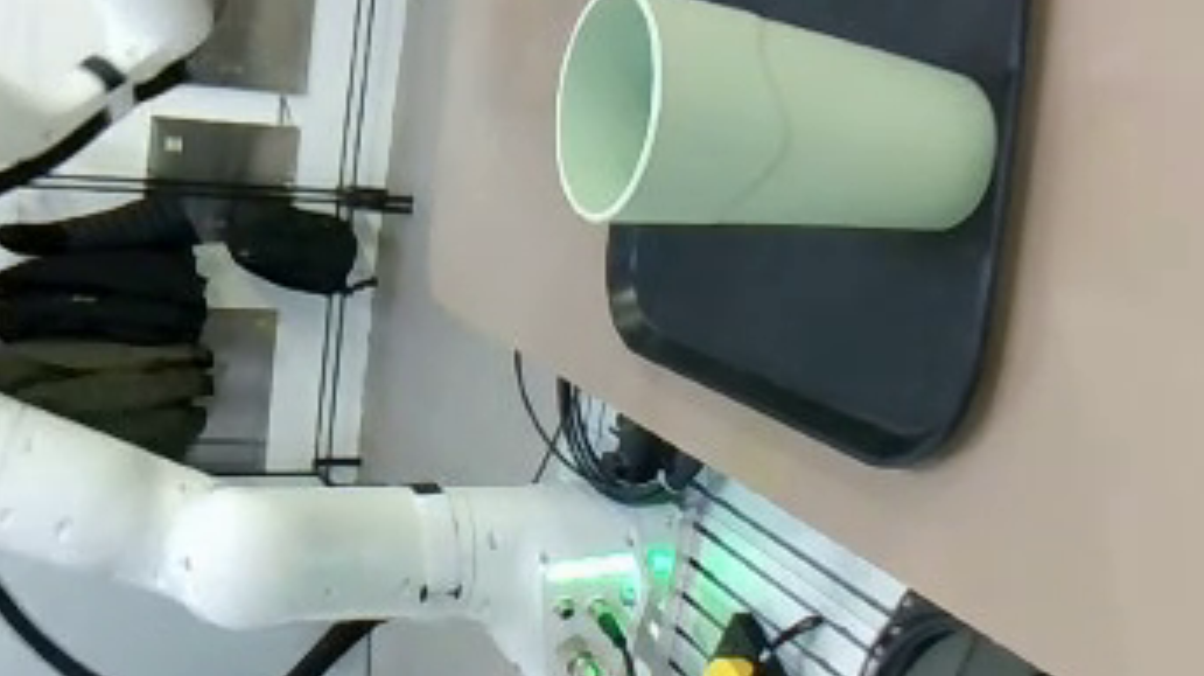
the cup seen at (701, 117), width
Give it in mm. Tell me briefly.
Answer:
About 74 millimetres across.
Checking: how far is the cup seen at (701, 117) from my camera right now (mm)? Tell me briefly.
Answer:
The depth is 415 millimetres.
